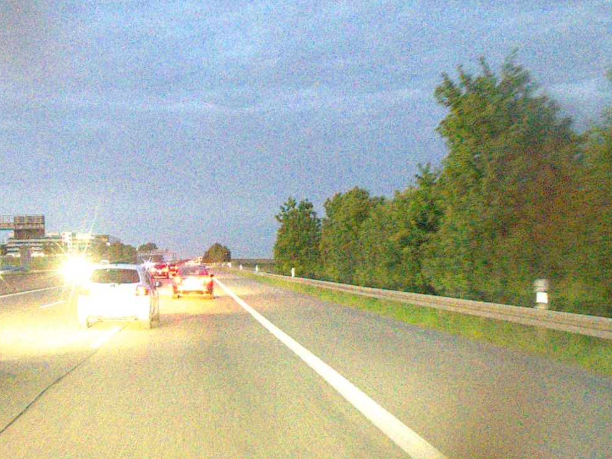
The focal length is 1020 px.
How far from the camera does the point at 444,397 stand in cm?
1224

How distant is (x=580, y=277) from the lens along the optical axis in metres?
22.6

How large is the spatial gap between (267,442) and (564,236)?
639 inches

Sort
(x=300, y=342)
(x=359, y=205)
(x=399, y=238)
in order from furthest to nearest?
(x=359, y=205) > (x=399, y=238) > (x=300, y=342)

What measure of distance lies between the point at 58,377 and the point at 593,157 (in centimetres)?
1422

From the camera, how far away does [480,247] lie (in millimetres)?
32870

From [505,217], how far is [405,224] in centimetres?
1227

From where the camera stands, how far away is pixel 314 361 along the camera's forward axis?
1664 centimetres

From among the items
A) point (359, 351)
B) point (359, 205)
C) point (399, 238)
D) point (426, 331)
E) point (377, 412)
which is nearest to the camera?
point (377, 412)

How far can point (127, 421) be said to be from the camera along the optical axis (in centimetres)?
999

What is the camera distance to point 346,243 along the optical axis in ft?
199

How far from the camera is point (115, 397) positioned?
11.8 meters

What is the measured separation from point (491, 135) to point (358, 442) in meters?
24.5

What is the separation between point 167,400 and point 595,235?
1366cm

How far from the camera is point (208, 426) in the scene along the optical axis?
9896mm

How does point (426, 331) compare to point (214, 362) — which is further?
point (426, 331)

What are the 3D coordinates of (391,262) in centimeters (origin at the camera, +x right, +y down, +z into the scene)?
(366, 137, 4458)

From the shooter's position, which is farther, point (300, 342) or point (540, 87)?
point (540, 87)

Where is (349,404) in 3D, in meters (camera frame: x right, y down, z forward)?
(0.49, 1.88, 11.58)

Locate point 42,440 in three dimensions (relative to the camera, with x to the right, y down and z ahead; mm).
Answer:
(-2328, 1778, 8874)

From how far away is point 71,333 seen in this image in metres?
22.7

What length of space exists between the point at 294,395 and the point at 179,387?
1572 mm

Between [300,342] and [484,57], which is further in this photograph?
[484,57]
